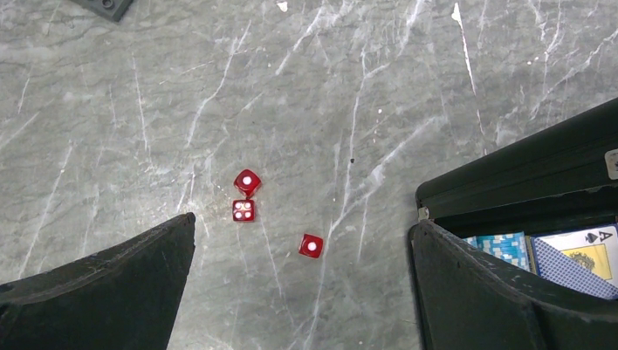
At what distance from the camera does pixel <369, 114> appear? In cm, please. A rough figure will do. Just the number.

35

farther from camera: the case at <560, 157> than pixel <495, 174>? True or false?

false

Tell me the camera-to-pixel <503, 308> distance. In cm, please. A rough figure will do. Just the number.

8

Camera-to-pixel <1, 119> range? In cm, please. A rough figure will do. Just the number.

31

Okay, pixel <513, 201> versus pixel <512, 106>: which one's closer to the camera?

pixel <513, 201>

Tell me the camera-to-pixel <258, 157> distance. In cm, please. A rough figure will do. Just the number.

34

